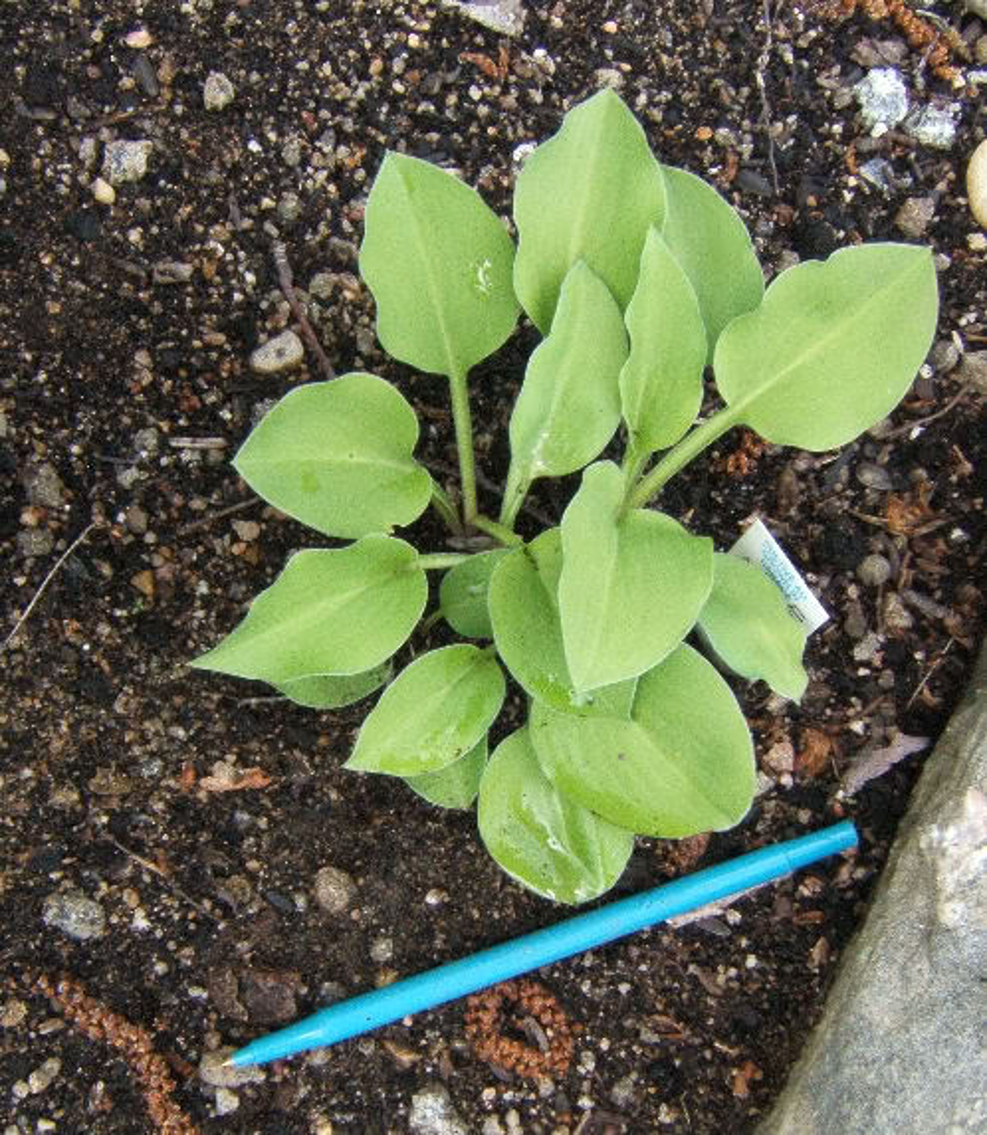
Question: What's the physical length of the green leaf at column 585, row 205?
Answer: Roughly 5.1 centimeters at its longest.

Question: What's the physical length of the heart-shaped leaf at column 569, row 387?
Answer: Roughly 5.3 centimeters at its longest.

Question: What's the physical length of the plant stem at column 464, row 442?
Answer: Roughly 3.4 centimeters at its longest.

Question: What's the physical length of the dead leaf fragment at column 880, row 761?
Answer: Roughly 2.4 centimeters at its longest.

Question: Seen from the camera, which is farther off, the green leaf at column 585, row 205 or the dead leaf fragment at column 880, row 761?
Answer: The dead leaf fragment is the more distant one.

Question: distance the dead leaf fragment at column 880, row 761 and the green leaf at column 585, row 205
Answer: My estimate is 15.8 centimeters.

Question: Does the hosta plant measure wider than 30 centimeters across? True or false?
Answer: False

